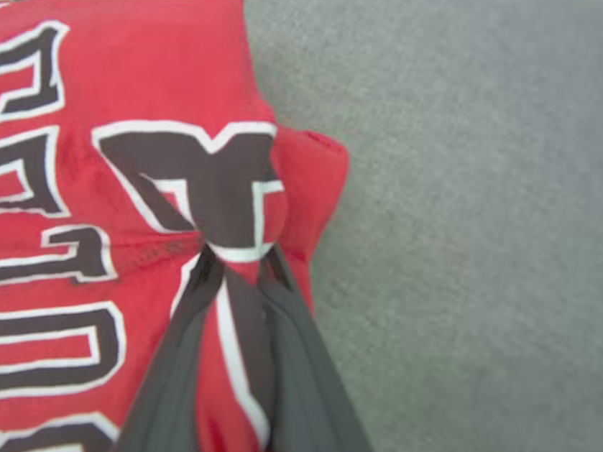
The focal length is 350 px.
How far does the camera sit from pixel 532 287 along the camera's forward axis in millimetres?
170

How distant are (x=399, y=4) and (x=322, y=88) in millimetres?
68

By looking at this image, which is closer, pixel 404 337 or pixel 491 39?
pixel 404 337

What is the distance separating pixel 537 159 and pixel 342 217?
10.0 cm

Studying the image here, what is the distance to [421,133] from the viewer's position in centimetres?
17.5

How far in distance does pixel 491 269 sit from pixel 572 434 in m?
0.075

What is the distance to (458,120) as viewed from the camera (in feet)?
0.590

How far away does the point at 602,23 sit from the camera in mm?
221

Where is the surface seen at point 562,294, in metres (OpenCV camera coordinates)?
(0.113, 0.030, 0.172)

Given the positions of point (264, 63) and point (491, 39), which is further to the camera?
point (491, 39)

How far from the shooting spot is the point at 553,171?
18.4 cm

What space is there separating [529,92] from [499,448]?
0.165m

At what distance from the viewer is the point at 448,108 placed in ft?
0.591

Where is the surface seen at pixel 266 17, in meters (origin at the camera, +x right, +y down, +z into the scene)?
(-0.017, -0.105, 0.174)

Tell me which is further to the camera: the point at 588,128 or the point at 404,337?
the point at 588,128

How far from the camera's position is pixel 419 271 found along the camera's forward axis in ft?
0.529

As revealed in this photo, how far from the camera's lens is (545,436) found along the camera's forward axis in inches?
6.28

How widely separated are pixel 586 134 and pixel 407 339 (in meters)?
0.140

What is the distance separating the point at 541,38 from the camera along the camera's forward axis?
8.09 inches

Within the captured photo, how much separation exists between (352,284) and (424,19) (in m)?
0.144

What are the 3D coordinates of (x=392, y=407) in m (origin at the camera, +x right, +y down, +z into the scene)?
(0.035, 0.073, 0.149)
